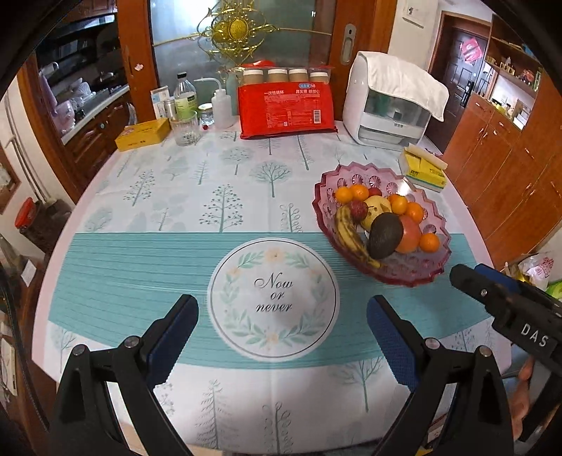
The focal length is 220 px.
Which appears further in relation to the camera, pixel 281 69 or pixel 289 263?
pixel 281 69

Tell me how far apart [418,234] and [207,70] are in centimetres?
77.8

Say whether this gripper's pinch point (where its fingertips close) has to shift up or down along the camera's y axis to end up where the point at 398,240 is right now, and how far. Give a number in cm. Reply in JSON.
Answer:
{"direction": "up", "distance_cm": 3.1}

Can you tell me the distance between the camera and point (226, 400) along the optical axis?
0.739ft

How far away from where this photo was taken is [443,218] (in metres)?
0.340

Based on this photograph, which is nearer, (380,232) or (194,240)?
(380,232)

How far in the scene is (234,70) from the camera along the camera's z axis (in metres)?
0.438

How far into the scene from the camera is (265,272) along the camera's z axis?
34.2 cm

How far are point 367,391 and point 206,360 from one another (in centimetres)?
23.7

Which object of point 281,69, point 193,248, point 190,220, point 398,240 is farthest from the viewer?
point 281,69

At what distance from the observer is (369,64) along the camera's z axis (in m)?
0.370

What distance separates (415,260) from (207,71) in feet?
2.659

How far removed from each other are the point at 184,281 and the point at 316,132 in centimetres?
56.3

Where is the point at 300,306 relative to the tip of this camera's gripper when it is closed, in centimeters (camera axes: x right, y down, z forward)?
(3.2, 6.8, 18.2)

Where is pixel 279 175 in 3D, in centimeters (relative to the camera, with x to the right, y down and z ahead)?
(0.0, -14.1, 47.7)

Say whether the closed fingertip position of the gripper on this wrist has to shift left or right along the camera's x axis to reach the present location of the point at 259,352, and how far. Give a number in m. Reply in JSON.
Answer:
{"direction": "left", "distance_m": 0.027}

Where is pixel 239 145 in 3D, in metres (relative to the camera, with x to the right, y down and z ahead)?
(-0.110, -0.252, 0.546)

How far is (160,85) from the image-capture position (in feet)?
1.787

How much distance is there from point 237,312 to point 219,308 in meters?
0.028

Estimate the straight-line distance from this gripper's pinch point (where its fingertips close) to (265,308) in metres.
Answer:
0.192

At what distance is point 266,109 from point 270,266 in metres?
0.421

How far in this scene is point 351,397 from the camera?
23.1 centimetres

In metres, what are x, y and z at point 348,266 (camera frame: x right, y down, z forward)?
(0.119, 0.049, 0.354)

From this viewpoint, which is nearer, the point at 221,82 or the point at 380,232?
the point at 380,232

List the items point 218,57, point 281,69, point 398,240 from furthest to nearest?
point 218,57 → point 281,69 → point 398,240

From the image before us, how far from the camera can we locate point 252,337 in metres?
0.282

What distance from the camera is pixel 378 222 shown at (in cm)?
31.4
